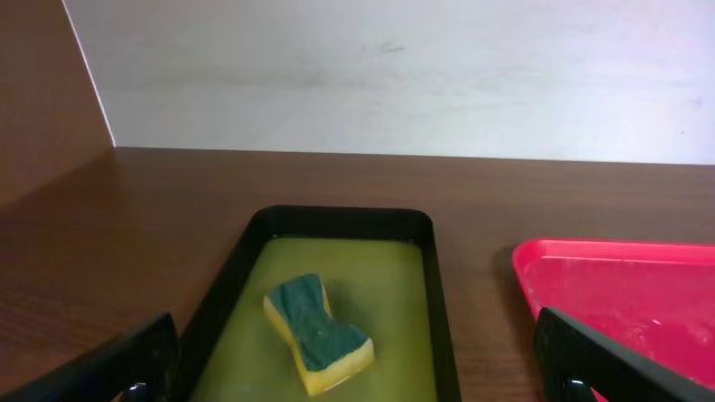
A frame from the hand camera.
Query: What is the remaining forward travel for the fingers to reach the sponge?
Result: about 4.4 in
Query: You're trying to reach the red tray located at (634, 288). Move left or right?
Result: right
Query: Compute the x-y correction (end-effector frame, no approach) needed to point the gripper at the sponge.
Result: 0.7 in left, then 5.1 in down
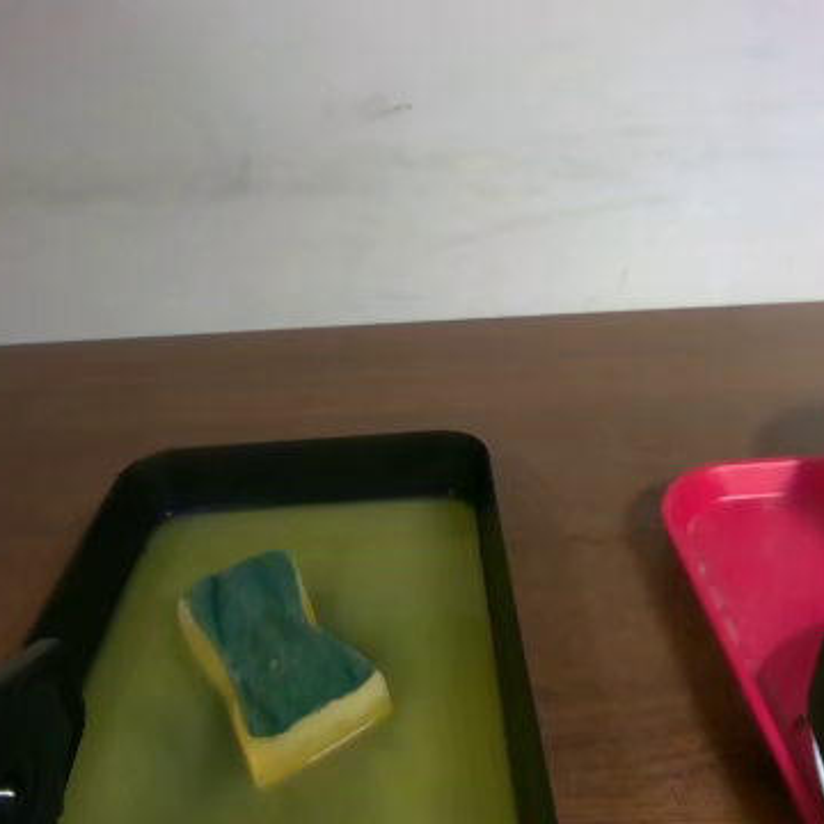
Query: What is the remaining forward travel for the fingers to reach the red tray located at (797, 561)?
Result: about 8.4 in
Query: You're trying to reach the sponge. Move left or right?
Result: left
